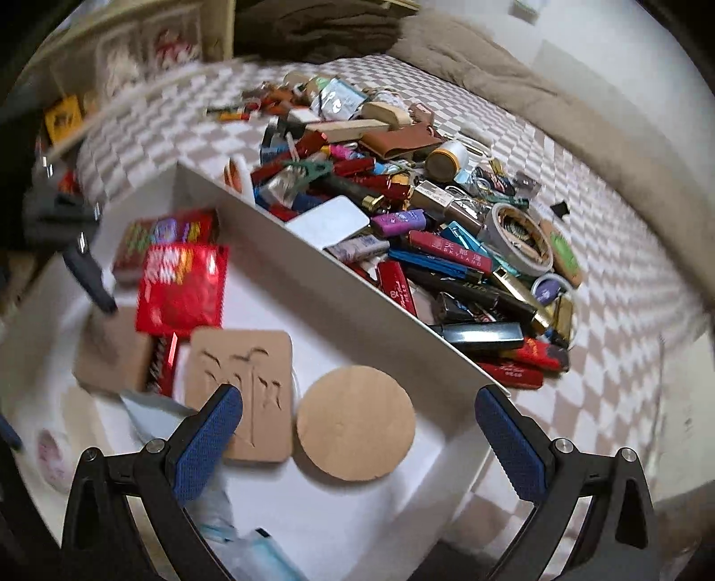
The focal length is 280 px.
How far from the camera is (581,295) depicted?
272mm

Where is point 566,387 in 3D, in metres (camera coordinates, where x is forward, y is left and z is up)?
(0.196, -0.192, -0.074)

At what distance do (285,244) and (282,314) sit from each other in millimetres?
49

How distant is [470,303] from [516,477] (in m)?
0.15

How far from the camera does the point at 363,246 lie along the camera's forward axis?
0.22 meters

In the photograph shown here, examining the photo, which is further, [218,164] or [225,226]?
[218,164]

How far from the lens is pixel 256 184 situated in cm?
23.8

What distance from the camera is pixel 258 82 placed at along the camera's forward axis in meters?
0.41

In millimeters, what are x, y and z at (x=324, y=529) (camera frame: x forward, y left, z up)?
(124, 21, -132)

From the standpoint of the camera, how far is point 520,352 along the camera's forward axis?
0.624 feet

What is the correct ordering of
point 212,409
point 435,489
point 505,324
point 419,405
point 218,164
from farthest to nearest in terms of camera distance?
point 218,164, point 505,324, point 419,405, point 435,489, point 212,409

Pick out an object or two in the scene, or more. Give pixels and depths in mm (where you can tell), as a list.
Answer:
- round wooden disc [355,423]: 144 mm
- beige blanket [536,90]

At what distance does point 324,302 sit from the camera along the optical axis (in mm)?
177

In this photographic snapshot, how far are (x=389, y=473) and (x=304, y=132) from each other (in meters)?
0.34

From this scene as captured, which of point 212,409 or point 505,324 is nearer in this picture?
point 212,409

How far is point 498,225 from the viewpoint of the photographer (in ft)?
0.77

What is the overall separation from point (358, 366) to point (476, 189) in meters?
0.28

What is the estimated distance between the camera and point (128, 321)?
143mm
